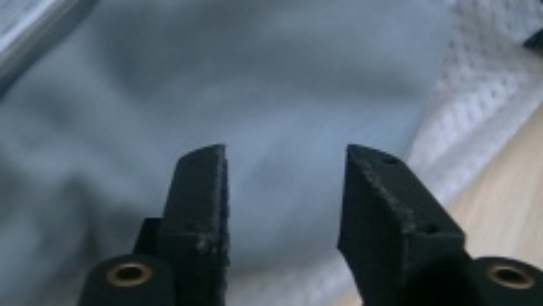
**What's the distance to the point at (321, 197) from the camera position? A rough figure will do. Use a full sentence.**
As far as I can tell, the point at (321, 197) is 16 cm from the camera.

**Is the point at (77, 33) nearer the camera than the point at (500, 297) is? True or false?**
False

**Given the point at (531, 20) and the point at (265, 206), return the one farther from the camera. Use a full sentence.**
Looking at the point at (531, 20) and the point at (265, 206), the one further back is the point at (531, 20).

